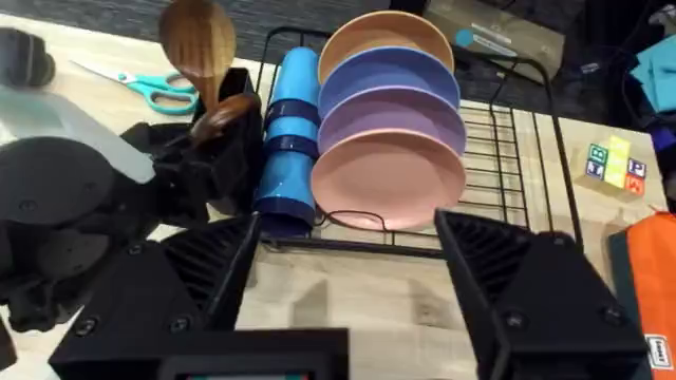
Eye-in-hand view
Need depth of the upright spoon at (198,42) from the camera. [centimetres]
roughly 39.1 centimetres
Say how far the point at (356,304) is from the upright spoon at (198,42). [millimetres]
roughly 351 millimetres
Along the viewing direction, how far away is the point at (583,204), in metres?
roughly 0.588 metres
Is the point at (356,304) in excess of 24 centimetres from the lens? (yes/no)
yes
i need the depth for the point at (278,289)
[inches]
roughly 19.0 inches
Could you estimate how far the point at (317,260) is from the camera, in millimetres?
roughly 504 millimetres
